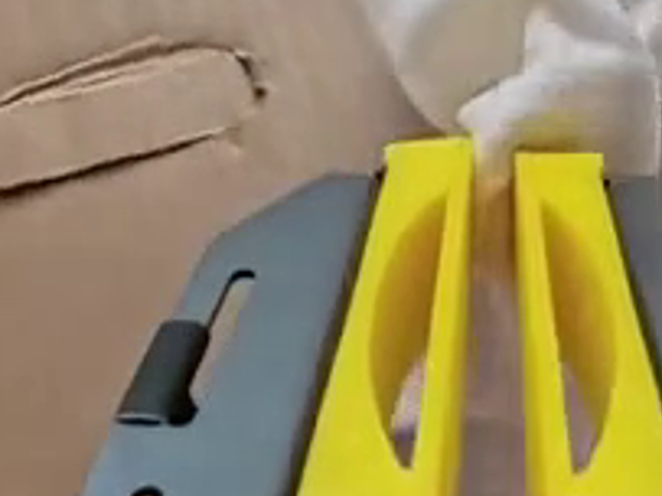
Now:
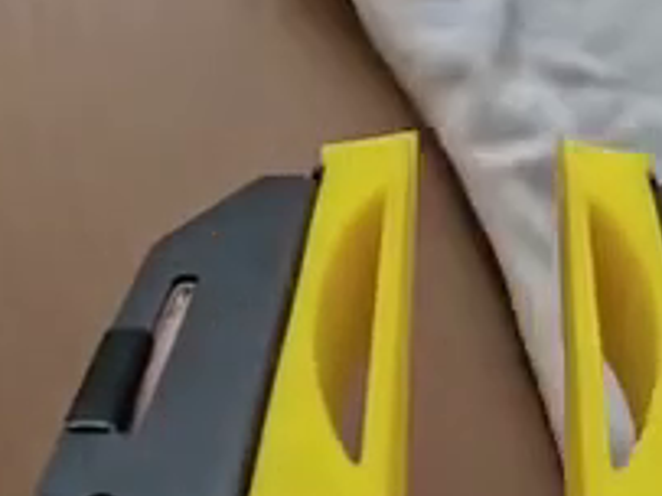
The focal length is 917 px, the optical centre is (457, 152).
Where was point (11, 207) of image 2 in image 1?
out of view
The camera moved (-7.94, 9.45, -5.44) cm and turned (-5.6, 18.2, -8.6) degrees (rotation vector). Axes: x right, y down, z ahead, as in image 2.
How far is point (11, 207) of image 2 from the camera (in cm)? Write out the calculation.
In image 1: out of view, so can't triangulate
Estimated depth ≈ 22.7 cm
